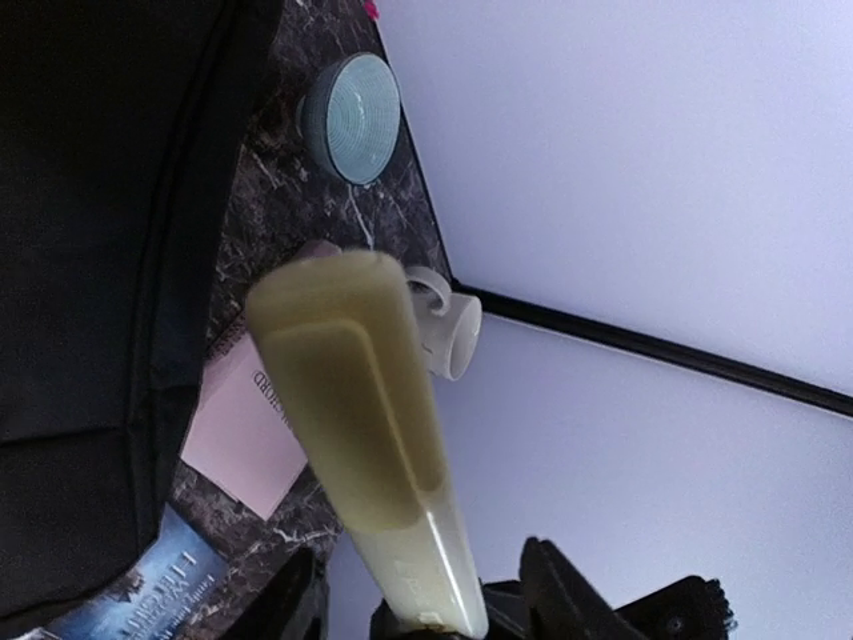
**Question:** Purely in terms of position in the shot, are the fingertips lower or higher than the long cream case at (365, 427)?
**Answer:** lower

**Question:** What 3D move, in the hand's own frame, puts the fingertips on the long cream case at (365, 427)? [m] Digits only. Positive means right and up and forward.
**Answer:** (-0.009, 0.049, -0.013)

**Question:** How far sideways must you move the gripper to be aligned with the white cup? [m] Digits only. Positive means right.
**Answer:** 0.028

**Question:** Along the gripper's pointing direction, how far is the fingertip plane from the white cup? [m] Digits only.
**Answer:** 0.340

